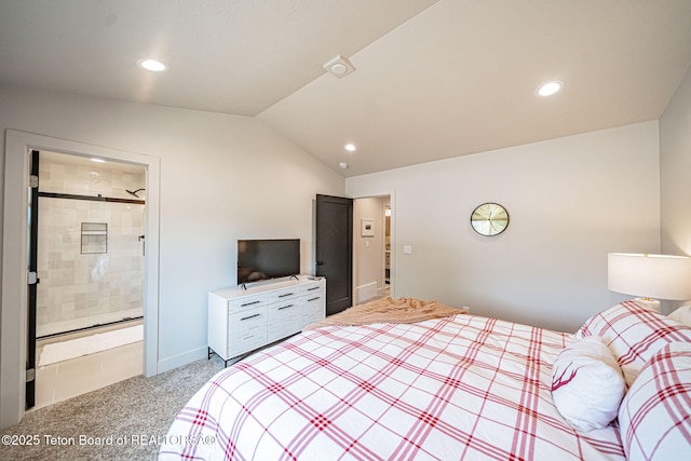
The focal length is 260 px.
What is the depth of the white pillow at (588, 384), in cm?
92.1
